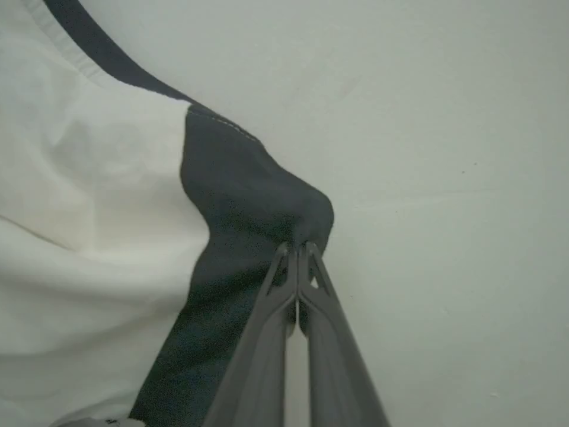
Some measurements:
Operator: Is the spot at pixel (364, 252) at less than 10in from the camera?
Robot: yes
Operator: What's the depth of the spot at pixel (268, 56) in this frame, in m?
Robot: roughly 0.154m
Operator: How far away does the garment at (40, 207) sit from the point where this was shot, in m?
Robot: roughly 0.142m
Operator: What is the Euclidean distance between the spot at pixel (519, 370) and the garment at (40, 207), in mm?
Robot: roughly 276mm
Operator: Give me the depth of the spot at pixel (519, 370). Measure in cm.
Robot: roughly 16.5cm
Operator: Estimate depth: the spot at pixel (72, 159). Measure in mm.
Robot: roughly 143mm
